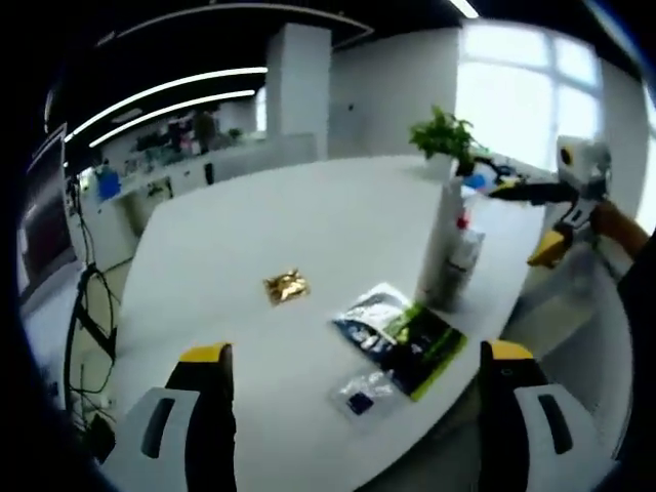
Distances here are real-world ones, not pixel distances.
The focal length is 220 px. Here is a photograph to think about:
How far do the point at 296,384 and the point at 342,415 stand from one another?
0.061 meters

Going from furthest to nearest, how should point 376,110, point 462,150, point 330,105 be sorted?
point 330,105
point 376,110
point 462,150

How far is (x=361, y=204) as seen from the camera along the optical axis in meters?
0.622

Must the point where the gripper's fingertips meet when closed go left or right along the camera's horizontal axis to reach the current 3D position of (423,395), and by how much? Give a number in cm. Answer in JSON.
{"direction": "right", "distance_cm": 8.3}

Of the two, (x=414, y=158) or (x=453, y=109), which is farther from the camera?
(x=453, y=109)

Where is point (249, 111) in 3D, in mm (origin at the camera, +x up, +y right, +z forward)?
(3360, -2386, 3986)

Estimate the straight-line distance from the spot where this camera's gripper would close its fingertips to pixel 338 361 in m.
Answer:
0.131

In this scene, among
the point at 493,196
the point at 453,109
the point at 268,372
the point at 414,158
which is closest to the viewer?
the point at 268,372

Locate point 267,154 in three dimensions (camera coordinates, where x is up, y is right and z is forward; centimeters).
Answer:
(64.0, -54.0, 124.8)

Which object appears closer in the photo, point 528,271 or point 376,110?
point 528,271

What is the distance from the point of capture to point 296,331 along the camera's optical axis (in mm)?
263

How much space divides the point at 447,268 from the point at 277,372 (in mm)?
241

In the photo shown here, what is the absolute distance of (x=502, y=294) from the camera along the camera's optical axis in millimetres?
315

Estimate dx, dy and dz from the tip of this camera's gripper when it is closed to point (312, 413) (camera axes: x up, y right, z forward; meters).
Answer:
(-0.113, -0.036, 0.050)

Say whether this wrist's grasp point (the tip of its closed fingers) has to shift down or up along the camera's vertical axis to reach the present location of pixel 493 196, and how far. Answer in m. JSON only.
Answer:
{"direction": "up", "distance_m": 0.136}

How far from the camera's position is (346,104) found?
2735mm

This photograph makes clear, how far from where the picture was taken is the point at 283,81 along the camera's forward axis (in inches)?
74.45

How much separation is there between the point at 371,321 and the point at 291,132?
8.891ft

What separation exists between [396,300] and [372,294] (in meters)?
0.037

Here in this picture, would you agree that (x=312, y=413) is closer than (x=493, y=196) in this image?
Yes

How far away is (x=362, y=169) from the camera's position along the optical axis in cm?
101.1

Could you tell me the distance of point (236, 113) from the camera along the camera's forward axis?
3.825 meters

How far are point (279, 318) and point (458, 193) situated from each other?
27.9 centimetres

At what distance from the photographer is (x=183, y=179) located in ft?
5.279

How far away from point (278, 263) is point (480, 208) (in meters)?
0.679

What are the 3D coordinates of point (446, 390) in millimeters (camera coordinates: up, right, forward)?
(-155, 109, 192)

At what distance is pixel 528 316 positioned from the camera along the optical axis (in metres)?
0.268
